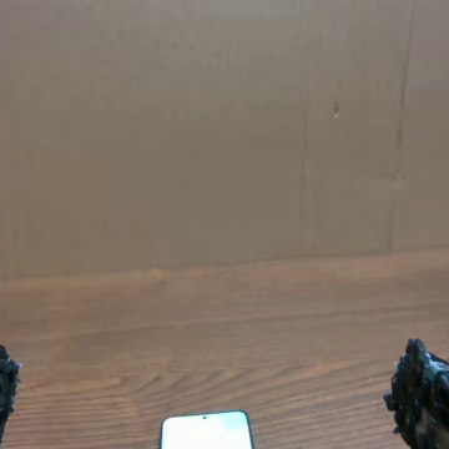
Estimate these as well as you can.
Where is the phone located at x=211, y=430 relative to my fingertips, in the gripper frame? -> right 0.1 centimeters; down 23.1 centimeters; forward 15.7 centimeters
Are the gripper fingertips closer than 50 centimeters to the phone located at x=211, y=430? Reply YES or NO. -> YES
